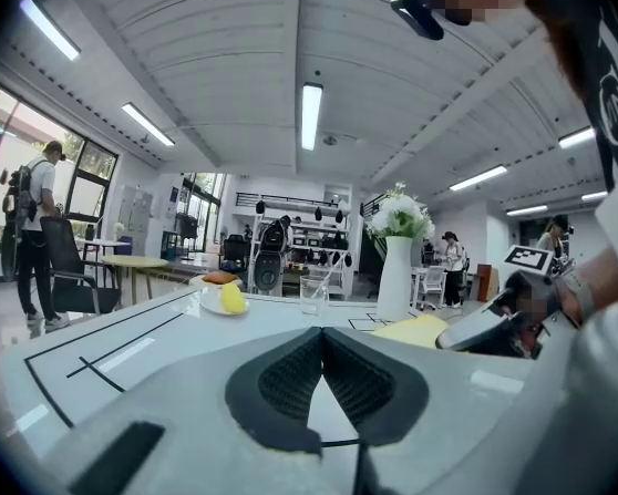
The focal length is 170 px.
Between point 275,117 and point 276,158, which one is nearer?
point 275,117

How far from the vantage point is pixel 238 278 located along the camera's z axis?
2.935 meters

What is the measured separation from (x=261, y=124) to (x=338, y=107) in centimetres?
122.4

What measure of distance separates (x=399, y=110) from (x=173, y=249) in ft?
18.932

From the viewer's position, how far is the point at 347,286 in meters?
3.667

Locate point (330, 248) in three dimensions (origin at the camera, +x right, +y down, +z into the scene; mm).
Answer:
(428, 22, 3298)

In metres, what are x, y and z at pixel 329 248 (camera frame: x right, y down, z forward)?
(0.404, 0.022, 3.287)

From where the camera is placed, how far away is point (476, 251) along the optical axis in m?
3.359

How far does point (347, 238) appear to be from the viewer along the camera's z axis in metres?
3.597

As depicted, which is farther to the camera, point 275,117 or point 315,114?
point 275,117

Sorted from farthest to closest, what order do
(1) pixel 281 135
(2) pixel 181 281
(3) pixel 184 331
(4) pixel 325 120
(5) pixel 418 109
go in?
(2) pixel 181 281 → (1) pixel 281 135 → (4) pixel 325 120 → (5) pixel 418 109 → (3) pixel 184 331

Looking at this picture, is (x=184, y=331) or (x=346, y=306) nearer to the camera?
(x=184, y=331)

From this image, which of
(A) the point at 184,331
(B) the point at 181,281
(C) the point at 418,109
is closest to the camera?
(A) the point at 184,331

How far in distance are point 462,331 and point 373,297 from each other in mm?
3852

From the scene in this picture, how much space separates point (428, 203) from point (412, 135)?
2.825 metres

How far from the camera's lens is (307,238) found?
11.062 feet

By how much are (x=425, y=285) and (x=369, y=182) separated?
269.7 centimetres

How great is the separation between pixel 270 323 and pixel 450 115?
2744mm

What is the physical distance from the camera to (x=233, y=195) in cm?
487.8

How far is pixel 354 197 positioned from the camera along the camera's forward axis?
3.760 meters

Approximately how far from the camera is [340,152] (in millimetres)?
2942

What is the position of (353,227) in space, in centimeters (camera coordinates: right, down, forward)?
(100.8, -45.2, 366.4)

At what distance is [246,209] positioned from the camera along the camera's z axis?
195.78 inches
